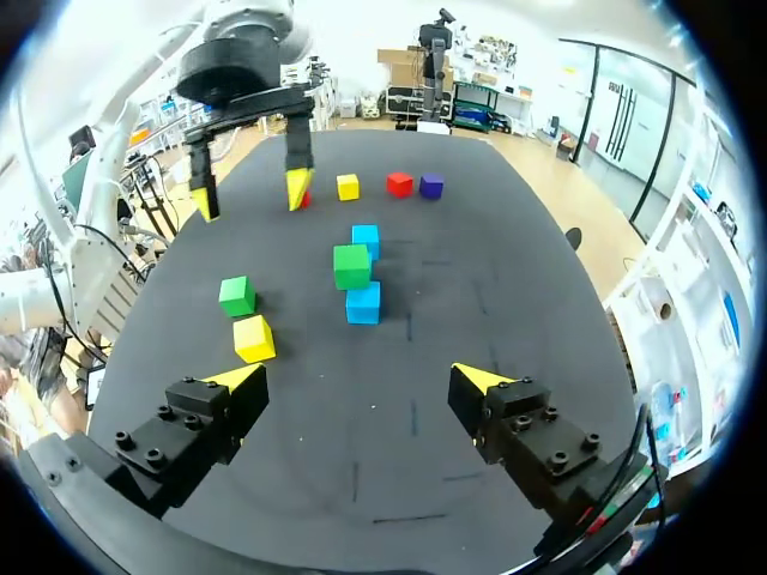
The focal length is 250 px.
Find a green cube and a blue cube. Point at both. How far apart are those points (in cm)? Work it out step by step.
Green cube: at (350, 258), depth ≈ 22.0 cm
Blue cube: at (363, 302), depth ≈ 22.5 cm
Offset in the image plane ≈ 4.1 cm
Depth offset = 22.5 - 22.0 = 0.5 cm
Straight-line distance = √(offset in the image plane² + depth offset²) = √(4.1² + 0.5²) = 4.1 cm
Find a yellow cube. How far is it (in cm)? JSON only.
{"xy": [254, 342], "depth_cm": 19.7}
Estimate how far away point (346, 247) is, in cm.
22.8
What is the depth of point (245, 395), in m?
0.08
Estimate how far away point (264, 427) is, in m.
0.18
